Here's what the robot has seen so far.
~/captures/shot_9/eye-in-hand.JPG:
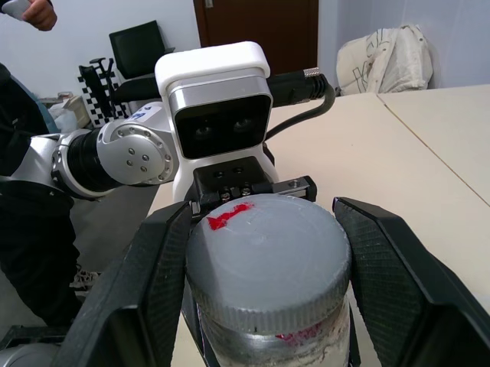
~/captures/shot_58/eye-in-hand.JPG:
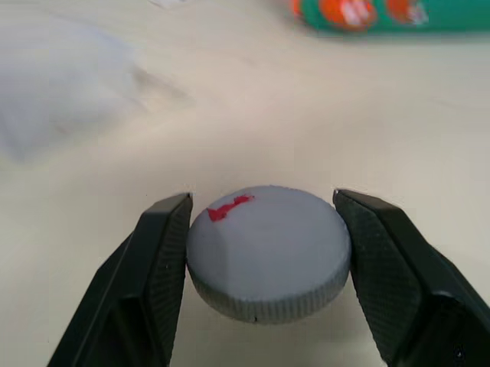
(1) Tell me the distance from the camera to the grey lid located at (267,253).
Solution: 7.7 centimetres.
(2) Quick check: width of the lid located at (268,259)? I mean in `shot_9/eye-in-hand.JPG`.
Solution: 4.4 centimetres.
